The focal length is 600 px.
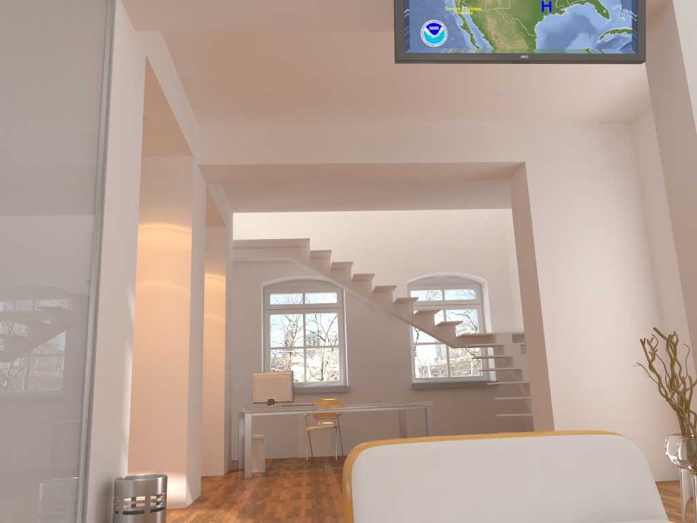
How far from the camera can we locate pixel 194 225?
5437 millimetres

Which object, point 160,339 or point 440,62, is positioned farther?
point 160,339

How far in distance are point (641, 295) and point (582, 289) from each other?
56 centimetres

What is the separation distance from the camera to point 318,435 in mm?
8976

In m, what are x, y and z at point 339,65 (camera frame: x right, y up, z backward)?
(-0.07, 1.57, -4.81)

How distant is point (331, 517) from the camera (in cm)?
419

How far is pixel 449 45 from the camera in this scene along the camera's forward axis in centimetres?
325

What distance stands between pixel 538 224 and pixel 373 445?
4.45 metres

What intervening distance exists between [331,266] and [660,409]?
4637 mm

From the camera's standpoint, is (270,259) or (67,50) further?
(270,259)

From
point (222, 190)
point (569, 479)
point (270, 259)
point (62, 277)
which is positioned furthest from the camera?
point (270, 259)

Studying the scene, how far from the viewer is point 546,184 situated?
5845 mm

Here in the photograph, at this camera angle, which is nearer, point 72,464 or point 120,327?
point 72,464

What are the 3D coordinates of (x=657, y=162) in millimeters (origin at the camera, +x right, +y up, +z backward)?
(2868, 920, -5609)

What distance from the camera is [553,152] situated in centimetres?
593

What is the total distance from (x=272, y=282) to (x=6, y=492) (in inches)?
300

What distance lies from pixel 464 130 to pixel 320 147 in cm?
143

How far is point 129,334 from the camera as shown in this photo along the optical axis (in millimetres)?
3388

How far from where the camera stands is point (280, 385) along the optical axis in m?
7.27

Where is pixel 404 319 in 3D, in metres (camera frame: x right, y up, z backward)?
(0.82, -0.84, -8.79)

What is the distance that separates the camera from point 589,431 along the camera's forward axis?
188 centimetres

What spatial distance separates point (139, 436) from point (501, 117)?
4.34 meters

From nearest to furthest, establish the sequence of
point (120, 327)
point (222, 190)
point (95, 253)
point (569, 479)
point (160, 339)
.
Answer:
point (569, 479)
point (95, 253)
point (120, 327)
point (160, 339)
point (222, 190)
